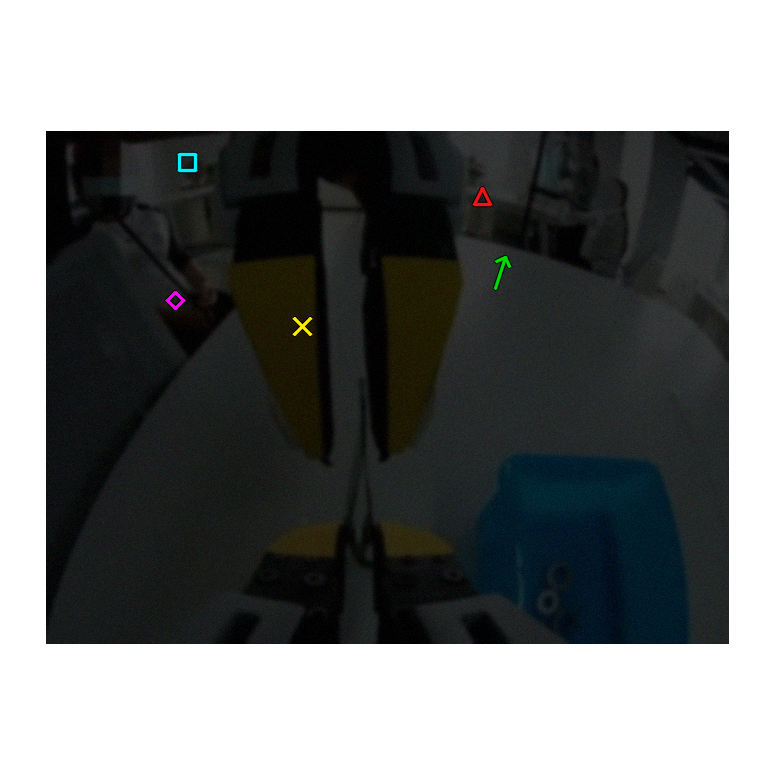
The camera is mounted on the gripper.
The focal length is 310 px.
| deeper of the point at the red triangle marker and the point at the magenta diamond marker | point at the red triangle marker |
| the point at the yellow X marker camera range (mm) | 62 |
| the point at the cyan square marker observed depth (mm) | 2378 |
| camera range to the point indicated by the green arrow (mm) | 542 |
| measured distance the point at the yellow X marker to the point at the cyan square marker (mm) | 4391 |
